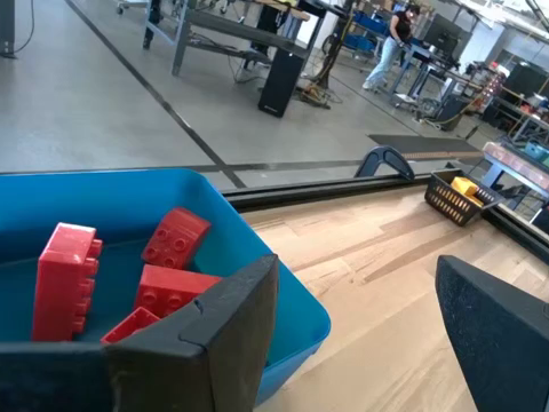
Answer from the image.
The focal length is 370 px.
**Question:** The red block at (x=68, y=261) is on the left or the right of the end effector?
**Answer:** left

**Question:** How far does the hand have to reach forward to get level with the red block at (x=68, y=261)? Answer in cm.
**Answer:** 6.8

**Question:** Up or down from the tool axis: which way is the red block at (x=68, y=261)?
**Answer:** down

